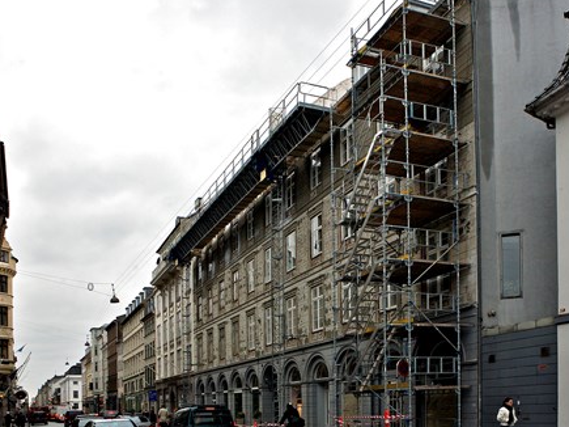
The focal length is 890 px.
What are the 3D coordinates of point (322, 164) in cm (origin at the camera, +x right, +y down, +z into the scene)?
(154, -199, 3600)

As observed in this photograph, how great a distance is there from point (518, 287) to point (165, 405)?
51.1 m

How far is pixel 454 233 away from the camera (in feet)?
85.7

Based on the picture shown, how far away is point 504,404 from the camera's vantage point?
2167cm

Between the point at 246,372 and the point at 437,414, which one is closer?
the point at 437,414

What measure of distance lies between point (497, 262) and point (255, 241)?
2164 centimetres

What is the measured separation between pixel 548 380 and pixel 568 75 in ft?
24.8

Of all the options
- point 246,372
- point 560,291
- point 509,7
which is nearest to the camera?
point 560,291

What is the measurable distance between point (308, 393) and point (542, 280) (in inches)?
588

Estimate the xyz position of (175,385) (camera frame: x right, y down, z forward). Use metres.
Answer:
(-7.95, 12.60, 65.16)

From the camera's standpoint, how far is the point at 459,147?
26351 millimetres

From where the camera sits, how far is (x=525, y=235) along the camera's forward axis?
2415cm

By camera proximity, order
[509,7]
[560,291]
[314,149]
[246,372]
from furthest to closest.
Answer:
[246,372] > [314,149] > [509,7] > [560,291]

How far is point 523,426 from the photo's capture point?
22783 mm

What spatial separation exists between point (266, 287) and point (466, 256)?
60.0 feet

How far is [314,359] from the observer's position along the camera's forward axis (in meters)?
35.8

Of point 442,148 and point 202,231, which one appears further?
point 202,231

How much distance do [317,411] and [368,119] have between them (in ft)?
43.4

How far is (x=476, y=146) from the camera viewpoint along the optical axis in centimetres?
2547

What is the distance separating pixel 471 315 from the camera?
25.0 meters

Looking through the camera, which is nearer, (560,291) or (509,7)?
(560,291)

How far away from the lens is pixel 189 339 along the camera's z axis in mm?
61029

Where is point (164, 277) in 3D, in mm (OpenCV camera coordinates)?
(-9552, 5038, 70624)
